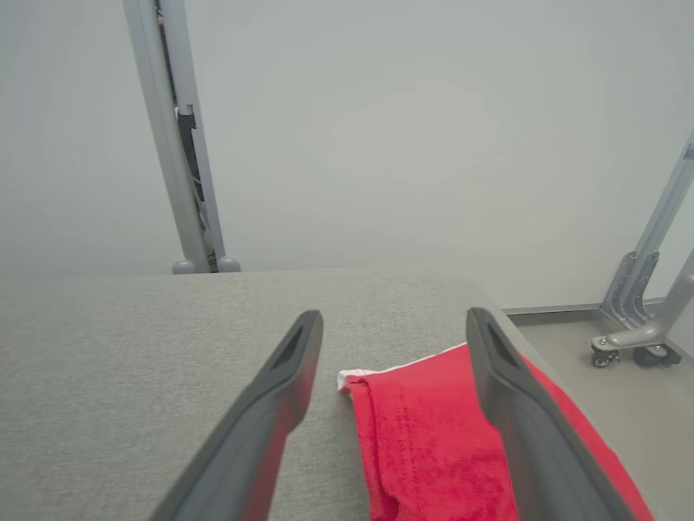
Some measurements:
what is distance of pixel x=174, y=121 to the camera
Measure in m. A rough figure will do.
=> Approximately 0.60 m.
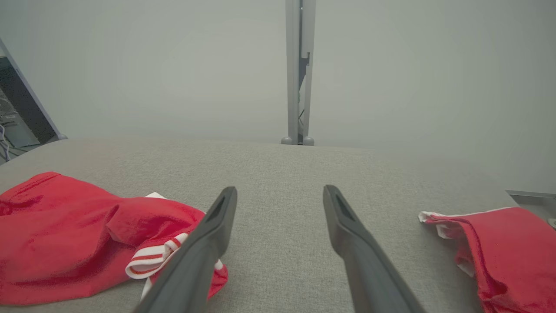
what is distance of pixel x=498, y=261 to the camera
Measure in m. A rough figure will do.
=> Approximately 0.17 m.
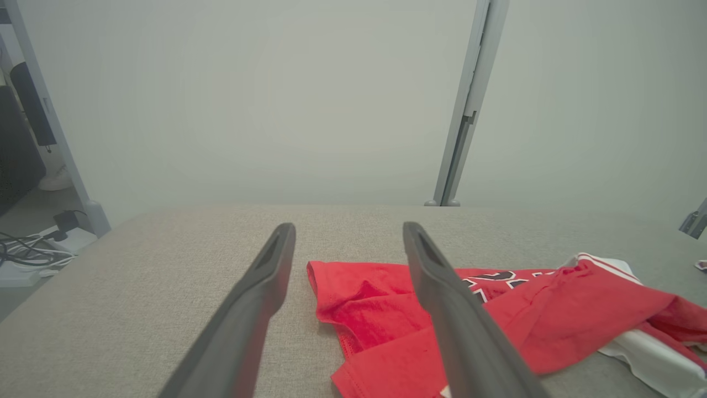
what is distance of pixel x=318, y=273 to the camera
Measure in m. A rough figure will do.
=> Approximately 0.28 m.
